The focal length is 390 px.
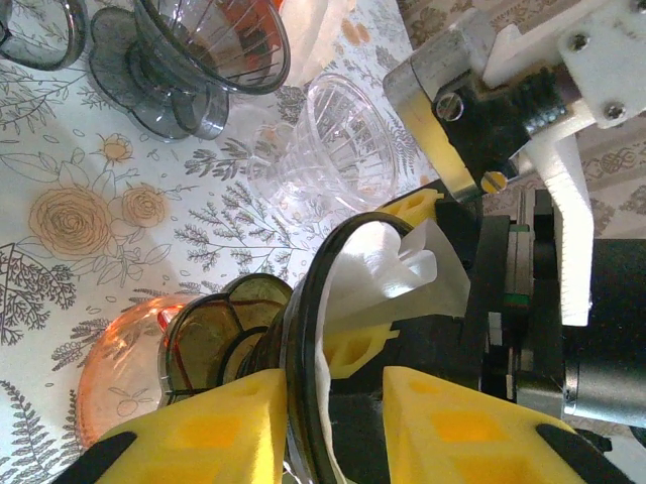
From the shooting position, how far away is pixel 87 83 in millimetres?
238

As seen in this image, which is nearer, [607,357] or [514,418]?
[514,418]

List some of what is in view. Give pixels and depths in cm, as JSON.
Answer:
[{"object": "dark-rimmed dripper", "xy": [300, 313], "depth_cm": 9.2}]

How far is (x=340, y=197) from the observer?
299 millimetres

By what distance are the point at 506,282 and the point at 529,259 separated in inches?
0.55

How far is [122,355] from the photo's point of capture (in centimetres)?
21.2

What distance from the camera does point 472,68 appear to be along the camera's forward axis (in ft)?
0.268

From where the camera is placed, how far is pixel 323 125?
0.316 meters

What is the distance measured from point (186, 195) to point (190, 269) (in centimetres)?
5.2

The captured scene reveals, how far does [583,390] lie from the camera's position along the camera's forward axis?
10.8cm

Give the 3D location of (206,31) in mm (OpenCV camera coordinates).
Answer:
(-83, -146, 269)

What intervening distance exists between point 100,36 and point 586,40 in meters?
0.269

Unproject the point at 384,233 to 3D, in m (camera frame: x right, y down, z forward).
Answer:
(0.019, -0.003, 0.127)

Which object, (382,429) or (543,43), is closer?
(543,43)

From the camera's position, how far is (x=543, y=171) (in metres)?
0.086

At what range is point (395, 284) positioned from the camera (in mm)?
123

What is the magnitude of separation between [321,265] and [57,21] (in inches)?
9.88

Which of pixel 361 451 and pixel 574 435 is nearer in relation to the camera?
pixel 574 435
